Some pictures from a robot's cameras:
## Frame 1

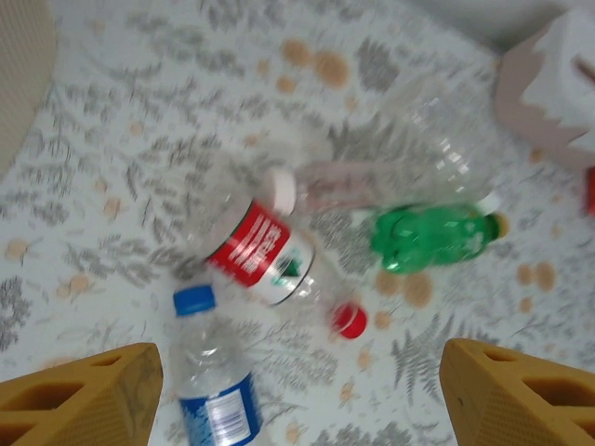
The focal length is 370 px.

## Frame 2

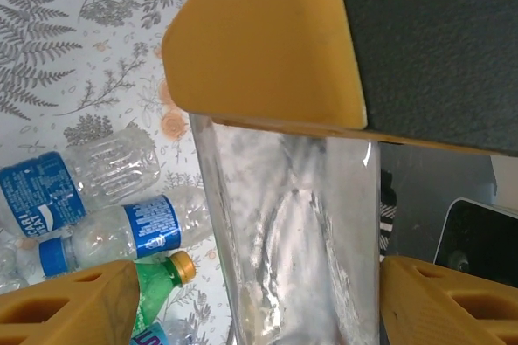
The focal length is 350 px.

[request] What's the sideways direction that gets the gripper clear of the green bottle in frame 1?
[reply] left
